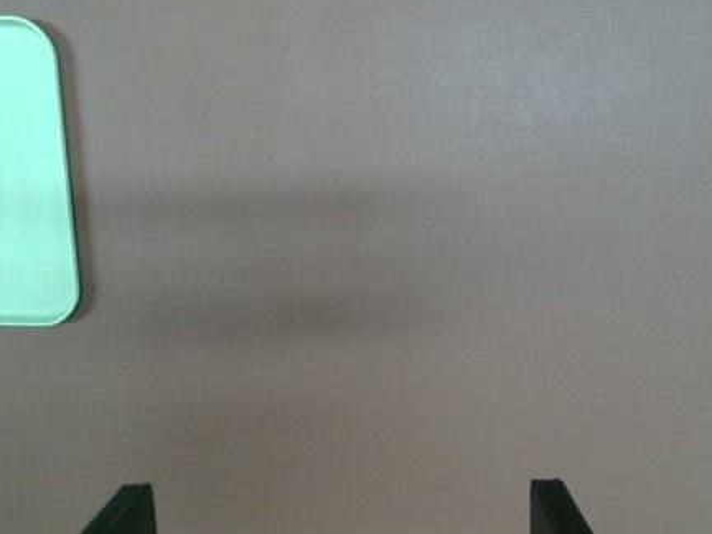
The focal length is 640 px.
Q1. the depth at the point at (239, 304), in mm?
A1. 573

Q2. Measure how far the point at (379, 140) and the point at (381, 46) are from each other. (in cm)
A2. 7.5

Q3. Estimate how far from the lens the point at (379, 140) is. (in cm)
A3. 52.8

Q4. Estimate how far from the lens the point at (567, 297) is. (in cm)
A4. 53.7

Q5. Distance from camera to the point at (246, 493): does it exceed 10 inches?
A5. Yes.

